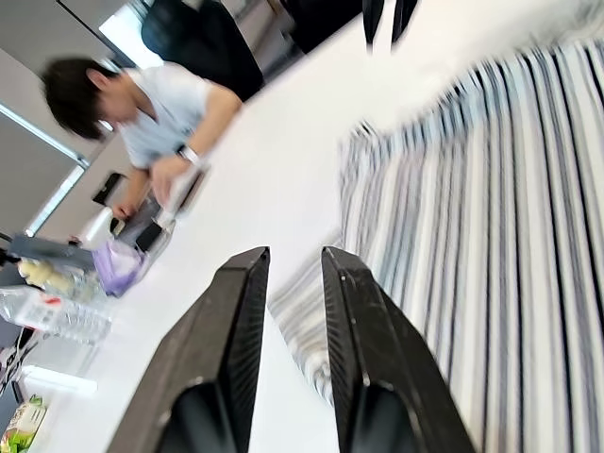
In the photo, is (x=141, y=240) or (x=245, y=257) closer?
(x=245, y=257)

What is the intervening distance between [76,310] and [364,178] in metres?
0.59

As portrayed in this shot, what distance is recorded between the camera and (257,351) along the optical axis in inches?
2.96

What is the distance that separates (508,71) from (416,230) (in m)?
0.17

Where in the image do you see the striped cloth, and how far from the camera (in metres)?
(491, 216), 0.208 metres

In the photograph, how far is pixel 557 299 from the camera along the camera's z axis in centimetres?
16.0

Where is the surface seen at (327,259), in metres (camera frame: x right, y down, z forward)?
(0.007, 0.005, 0.088)

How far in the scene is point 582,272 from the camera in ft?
0.52

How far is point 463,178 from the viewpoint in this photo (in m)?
0.24

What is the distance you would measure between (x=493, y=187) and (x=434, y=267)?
0.252 feet

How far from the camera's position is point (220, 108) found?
2.634 ft

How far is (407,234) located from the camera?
24.3 cm

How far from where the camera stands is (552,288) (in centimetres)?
16.4

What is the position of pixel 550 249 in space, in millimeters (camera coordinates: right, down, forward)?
(150, 4, 174)

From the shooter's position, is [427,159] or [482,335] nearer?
[482,335]

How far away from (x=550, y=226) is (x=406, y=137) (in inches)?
6.45

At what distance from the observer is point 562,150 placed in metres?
0.20

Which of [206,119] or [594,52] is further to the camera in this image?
[206,119]
